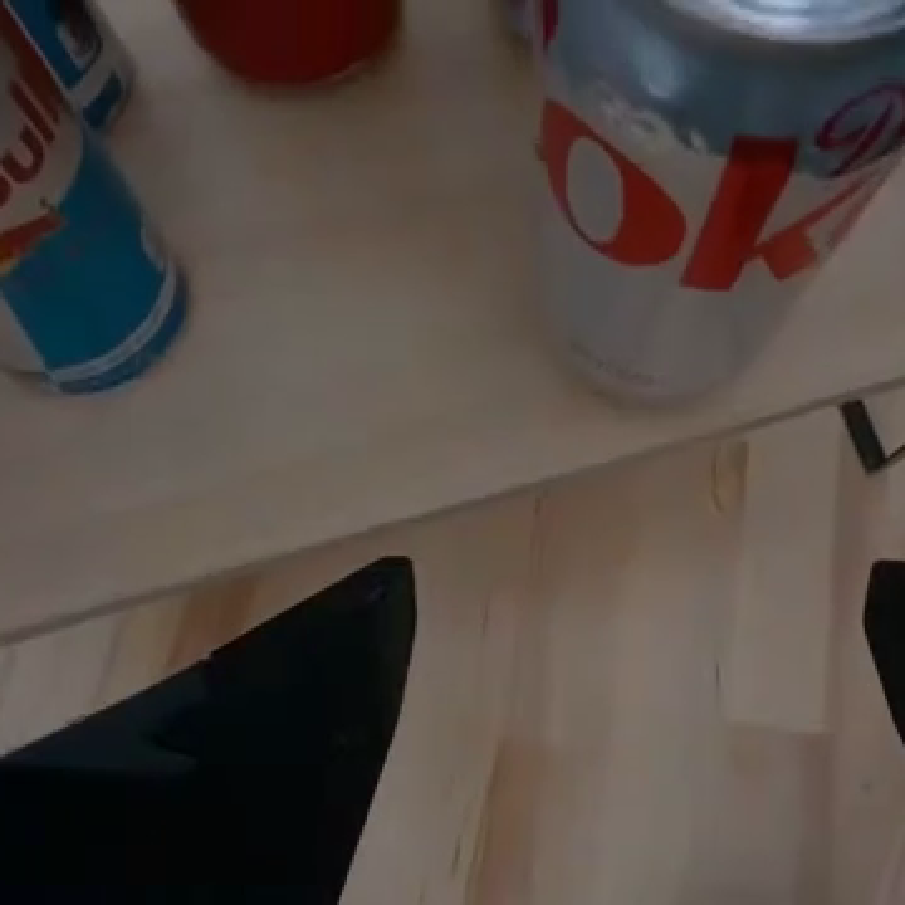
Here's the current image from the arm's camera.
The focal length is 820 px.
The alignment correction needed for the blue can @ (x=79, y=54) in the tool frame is 14.4 centimetres to the left and 8.4 centimetres up.
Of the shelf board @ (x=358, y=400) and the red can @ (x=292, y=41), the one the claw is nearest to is the shelf board.
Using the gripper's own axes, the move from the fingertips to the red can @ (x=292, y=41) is 8.5 centimetres to the left, 8.7 centimetres up and 14.3 centimetres forward.
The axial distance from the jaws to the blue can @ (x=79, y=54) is 14.4 centimetres.
